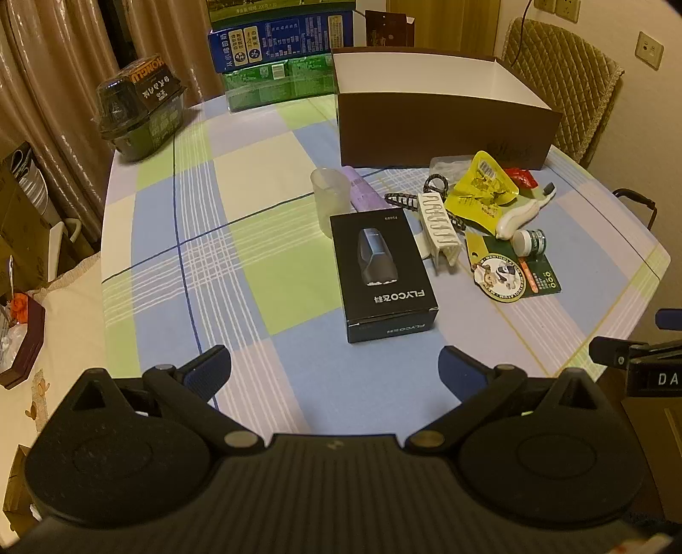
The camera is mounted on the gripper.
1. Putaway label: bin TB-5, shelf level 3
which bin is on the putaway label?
TB-5
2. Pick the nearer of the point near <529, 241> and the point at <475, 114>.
The point near <529, 241>
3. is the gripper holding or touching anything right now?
No, it's empty
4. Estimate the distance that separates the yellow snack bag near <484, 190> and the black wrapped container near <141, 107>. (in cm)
57.5 cm
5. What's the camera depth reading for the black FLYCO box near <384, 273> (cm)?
28.2 cm
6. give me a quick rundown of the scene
A table with a pastel checked cloth sits in a room with brown curtains on the left and a quilted chair back at the far right. There's a black FLYCO box near the middle, a cluster of small items including a yellow packet beside it, and an open brown box with a white interior behind. A dark-lidded clear container and some stacked packages are toward the back left.
